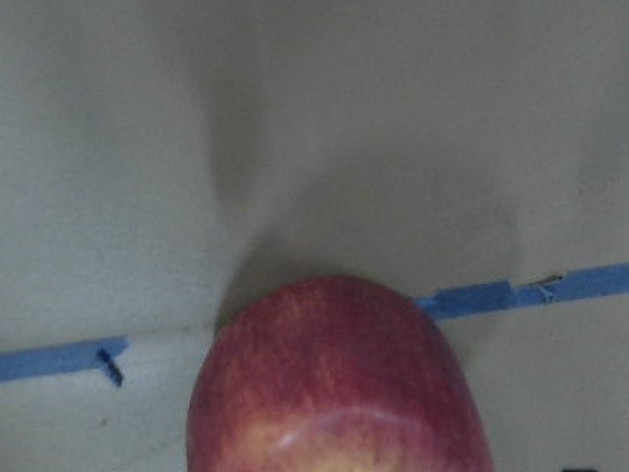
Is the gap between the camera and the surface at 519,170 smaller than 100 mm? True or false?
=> False
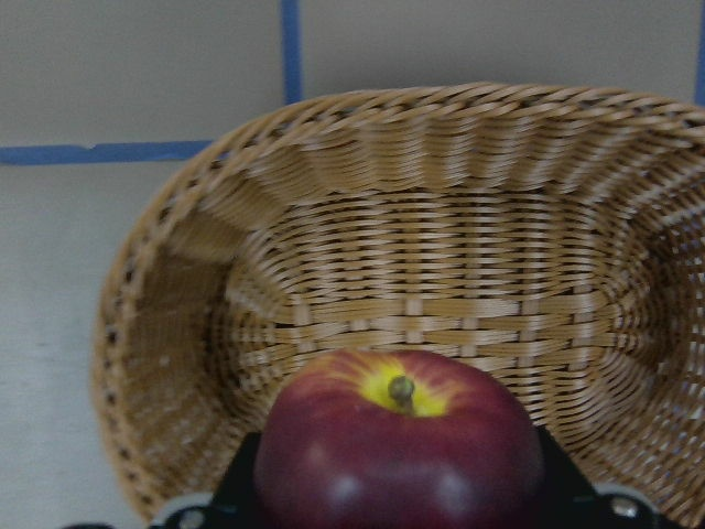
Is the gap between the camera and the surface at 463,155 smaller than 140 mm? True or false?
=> False
